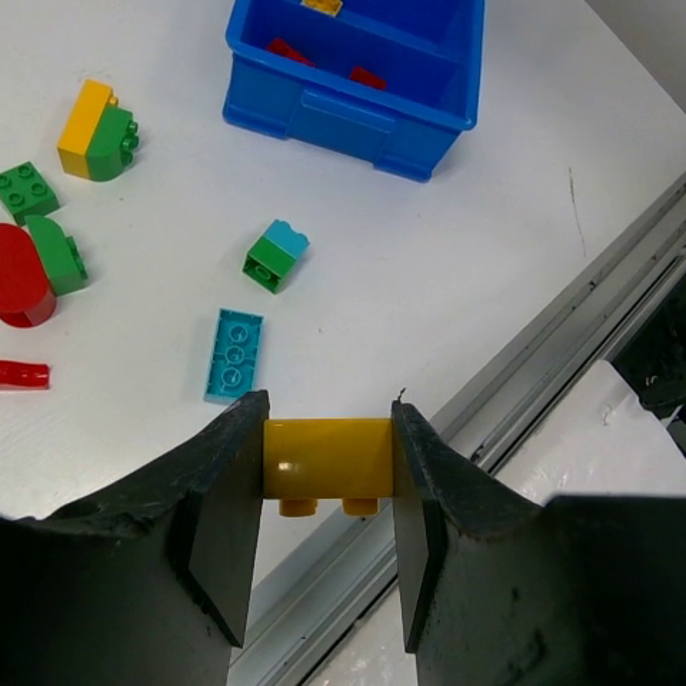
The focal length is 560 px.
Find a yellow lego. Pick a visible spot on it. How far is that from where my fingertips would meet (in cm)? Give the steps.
Where the fingertips would meet: pixel (328, 411), depth ≈ 14.9 cm
Yellow lego: pixel (315, 458), depth ≈ 13.4 cm
Forward = object depth - fingertip depth = 13.4 - 14.9 = -1.5 cm
Right of the fingertips ≈ -0.3 cm
Down from the fingertips ≈ 1.0 cm
Distance = √(forward² + right² + down²) = √((-1.5)² + (-0.3)² + 1.0²) = 1.8 cm
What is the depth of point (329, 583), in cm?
38.7
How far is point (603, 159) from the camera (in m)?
0.595
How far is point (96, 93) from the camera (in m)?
0.405
